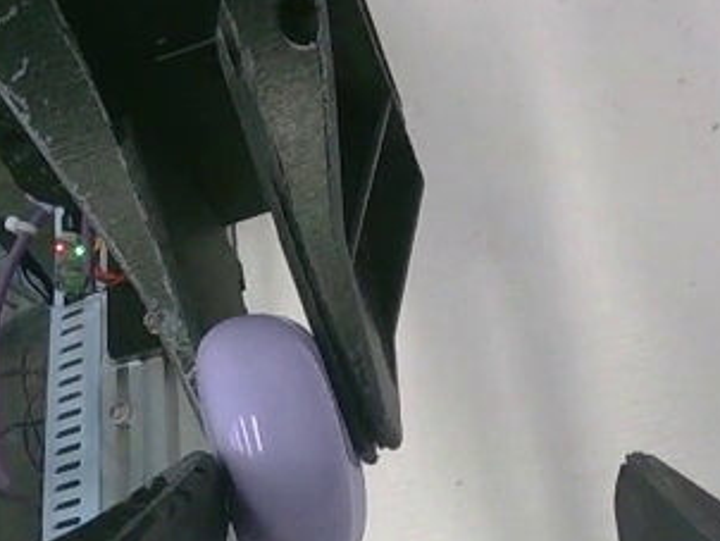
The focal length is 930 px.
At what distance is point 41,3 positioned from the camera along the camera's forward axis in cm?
17.3

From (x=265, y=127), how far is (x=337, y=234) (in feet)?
0.076

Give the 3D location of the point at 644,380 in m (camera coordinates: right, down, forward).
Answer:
(0.134, 0.051, 0.423)

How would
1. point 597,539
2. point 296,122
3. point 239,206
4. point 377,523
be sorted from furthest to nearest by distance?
point 377,523 > point 597,539 > point 239,206 > point 296,122

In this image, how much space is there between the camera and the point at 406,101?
558 millimetres

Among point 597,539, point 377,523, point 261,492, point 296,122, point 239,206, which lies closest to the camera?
point 261,492

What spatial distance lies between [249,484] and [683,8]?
45.3 centimetres

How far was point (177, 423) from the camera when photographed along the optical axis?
20.36 inches

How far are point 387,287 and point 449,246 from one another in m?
0.296

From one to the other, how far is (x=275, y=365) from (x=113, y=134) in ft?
0.189

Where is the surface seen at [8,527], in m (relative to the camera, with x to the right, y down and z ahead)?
(-0.199, 0.147, 0.530)

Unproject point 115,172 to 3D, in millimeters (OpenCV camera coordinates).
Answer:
(-45, -18, 179)

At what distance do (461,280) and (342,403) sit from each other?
0.315 meters

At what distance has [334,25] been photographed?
19.6 centimetres

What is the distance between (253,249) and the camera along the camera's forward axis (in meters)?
0.549

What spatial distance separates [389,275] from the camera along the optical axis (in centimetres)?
20.8

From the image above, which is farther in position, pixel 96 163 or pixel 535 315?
pixel 535 315

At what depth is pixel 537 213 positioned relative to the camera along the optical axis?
48.8 cm

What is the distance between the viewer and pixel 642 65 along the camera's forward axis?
1.662 ft

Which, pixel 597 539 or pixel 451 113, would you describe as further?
pixel 451 113

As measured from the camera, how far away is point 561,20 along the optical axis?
543mm

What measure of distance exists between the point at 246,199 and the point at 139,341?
338 mm

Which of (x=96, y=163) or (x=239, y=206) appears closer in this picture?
(x=96, y=163)
